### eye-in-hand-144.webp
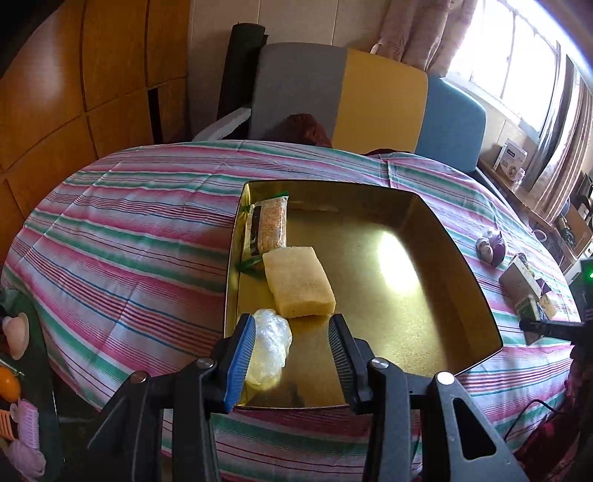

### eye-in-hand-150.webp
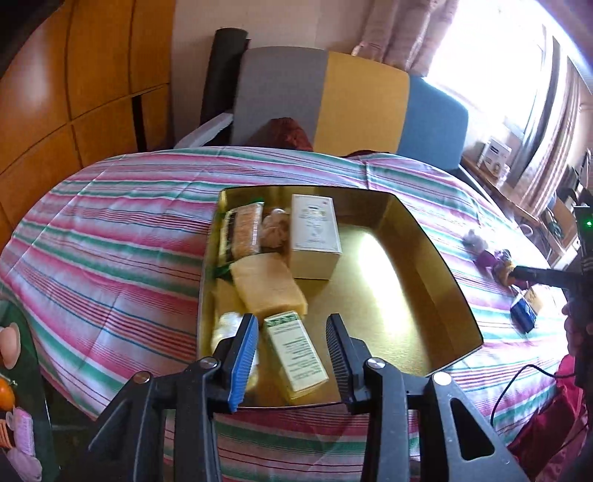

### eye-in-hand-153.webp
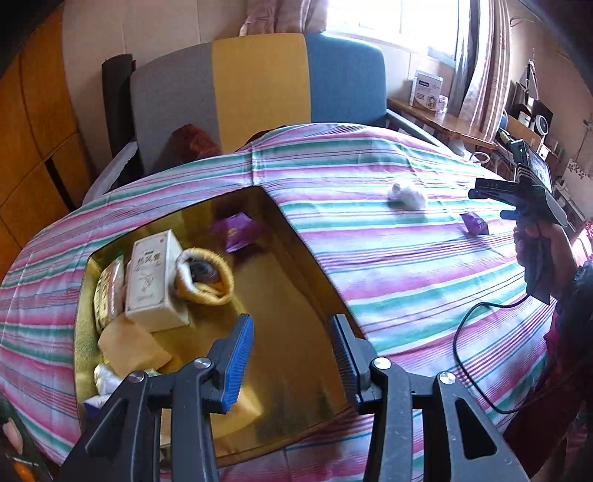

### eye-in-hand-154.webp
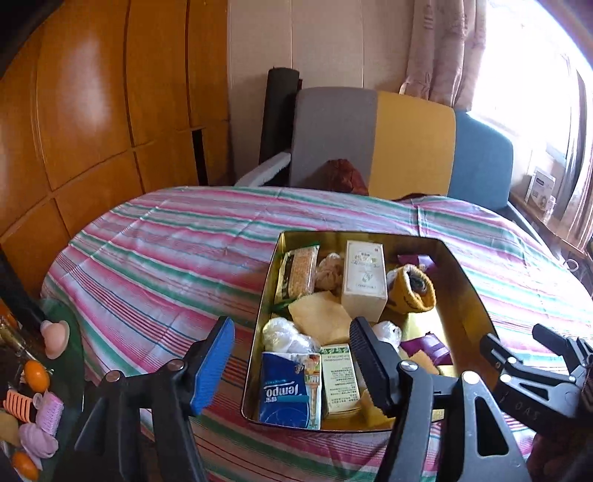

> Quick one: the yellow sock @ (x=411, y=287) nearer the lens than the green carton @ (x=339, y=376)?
nope
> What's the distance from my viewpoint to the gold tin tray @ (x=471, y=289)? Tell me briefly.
Close to 23.7 centimetres.
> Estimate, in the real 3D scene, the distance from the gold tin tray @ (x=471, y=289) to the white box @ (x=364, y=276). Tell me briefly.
approx 16.1 centimetres
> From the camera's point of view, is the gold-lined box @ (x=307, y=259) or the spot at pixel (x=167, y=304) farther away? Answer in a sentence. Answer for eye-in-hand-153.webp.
The gold-lined box @ (x=307, y=259), it's more distant.
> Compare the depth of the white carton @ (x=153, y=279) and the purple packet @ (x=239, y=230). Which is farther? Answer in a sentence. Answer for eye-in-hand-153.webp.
My answer is the purple packet.
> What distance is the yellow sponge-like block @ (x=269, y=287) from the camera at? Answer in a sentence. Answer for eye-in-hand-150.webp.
It's roughly 21.5 centimetres from the lens.
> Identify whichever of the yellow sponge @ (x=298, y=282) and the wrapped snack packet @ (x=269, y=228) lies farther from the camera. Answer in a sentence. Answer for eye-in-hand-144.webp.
The wrapped snack packet is deeper.
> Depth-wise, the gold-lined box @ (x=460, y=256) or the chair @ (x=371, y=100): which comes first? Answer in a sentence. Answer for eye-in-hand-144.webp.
The closer one is the gold-lined box.
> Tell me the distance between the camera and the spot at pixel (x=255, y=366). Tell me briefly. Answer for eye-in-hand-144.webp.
Depth: 16.1 centimetres.
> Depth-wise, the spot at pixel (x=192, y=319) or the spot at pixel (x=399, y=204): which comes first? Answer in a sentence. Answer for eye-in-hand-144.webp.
The spot at pixel (x=192, y=319) is the nearer one.
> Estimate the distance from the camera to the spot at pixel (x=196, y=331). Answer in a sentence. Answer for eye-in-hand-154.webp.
The depth is 26.5 centimetres.
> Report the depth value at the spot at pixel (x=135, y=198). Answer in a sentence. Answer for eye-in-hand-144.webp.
Its depth is about 34.5 centimetres.
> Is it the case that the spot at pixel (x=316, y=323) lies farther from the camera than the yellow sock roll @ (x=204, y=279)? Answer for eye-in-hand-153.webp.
yep
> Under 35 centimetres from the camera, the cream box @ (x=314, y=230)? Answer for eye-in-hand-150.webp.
yep
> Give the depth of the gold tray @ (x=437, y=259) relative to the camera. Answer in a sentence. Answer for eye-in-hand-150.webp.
Its depth is about 25.1 centimetres.
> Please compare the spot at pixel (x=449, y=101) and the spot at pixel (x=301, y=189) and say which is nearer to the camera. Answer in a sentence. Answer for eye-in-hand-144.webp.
The spot at pixel (x=301, y=189) sits closer.
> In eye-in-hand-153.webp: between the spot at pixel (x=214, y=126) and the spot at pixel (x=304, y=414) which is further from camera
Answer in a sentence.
I'd go with the spot at pixel (x=214, y=126).
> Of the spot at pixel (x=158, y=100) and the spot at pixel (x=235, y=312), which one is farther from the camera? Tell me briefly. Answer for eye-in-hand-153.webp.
Farther: the spot at pixel (x=158, y=100)
